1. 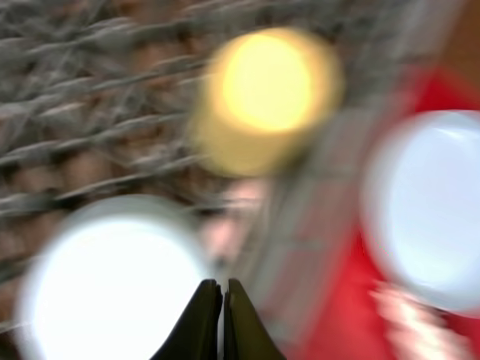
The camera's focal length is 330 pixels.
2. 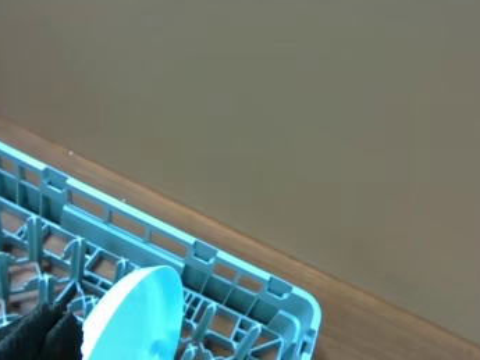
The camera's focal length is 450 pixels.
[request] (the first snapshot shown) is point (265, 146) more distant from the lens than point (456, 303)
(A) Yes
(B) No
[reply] (B) No
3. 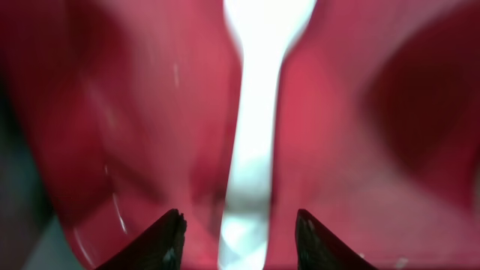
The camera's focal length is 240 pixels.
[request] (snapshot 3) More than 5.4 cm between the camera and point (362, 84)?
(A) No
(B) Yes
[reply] (B) Yes
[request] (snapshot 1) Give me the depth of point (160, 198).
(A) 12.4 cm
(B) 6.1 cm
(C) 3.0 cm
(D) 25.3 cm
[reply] (D) 25.3 cm
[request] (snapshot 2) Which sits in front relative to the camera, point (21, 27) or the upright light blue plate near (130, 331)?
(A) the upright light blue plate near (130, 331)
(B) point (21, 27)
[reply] (A) the upright light blue plate near (130, 331)
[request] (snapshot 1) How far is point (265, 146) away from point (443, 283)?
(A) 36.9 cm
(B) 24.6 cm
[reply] (B) 24.6 cm
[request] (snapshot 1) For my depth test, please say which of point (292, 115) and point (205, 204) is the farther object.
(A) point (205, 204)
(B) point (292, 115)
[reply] (A) point (205, 204)
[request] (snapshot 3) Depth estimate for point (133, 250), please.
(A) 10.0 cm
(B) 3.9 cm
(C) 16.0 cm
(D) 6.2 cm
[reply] (D) 6.2 cm
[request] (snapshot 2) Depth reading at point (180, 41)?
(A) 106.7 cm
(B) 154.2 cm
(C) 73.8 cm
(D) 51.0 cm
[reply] (D) 51.0 cm
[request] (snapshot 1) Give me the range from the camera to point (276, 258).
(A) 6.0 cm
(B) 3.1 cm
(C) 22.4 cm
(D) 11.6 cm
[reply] (C) 22.4 cm
